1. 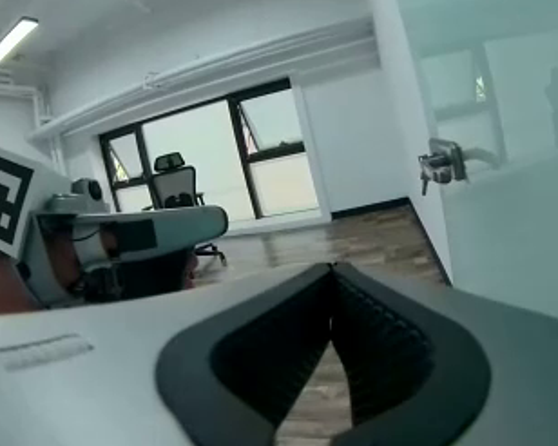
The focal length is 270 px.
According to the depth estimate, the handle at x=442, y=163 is 1.5 ft from the camera.
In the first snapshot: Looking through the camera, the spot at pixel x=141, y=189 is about 13.6 ft away.
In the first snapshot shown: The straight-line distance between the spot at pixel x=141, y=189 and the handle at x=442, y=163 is 14.5 ft.
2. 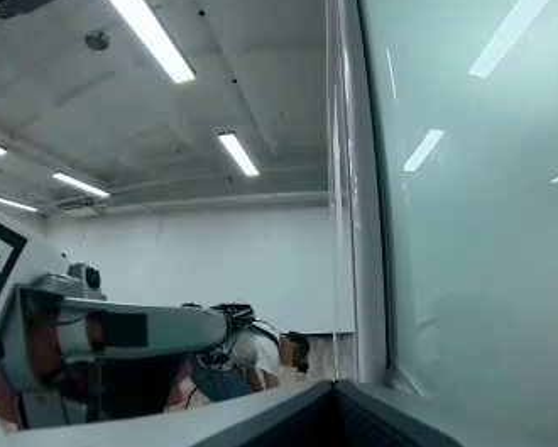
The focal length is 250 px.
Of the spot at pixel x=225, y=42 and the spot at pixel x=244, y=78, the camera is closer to the spot at pixel x=225, y=42.
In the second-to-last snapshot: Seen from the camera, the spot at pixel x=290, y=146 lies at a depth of 10.5 ft.
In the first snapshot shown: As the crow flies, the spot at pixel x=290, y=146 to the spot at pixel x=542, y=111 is 10.3 ft.
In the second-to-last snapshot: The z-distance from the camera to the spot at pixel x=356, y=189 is 9.7 ft.
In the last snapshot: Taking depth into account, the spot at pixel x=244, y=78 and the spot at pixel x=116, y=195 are 12.7 ft apart.
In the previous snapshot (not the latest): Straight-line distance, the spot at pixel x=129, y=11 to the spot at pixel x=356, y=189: 12.3 ft.
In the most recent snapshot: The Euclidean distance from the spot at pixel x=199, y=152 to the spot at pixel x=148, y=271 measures 8.3 ft.
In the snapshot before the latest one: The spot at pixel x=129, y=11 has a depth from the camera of 9.2 ft.
